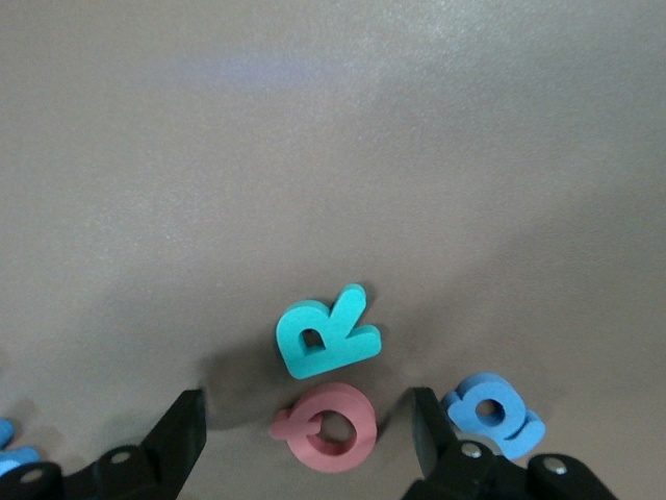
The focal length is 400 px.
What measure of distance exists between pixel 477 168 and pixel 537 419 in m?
0.092

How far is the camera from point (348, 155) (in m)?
0.135

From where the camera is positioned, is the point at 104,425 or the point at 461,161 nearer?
the point at 461,161

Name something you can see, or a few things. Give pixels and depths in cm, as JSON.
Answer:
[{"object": "blue round lowercase letter", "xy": [489, 411], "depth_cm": 14.9}]

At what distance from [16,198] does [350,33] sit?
12.9 centimetres

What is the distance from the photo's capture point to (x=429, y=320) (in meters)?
0.145

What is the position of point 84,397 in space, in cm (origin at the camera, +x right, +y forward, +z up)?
(-9.7, 15.4, -5.6)

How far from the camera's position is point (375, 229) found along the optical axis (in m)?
0.140

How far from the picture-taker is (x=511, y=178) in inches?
5.31

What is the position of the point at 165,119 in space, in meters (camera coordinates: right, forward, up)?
(-0.057, 0.135, 0.045)

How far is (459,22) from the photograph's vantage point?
0.127 metres

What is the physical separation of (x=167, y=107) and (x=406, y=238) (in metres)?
0.092

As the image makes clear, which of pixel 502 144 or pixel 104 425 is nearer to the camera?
pixel 502 144

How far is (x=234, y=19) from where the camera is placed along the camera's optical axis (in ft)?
0.423

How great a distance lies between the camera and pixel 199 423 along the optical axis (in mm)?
145

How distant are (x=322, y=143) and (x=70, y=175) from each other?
0.292 ft

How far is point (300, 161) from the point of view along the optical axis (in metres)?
0.136
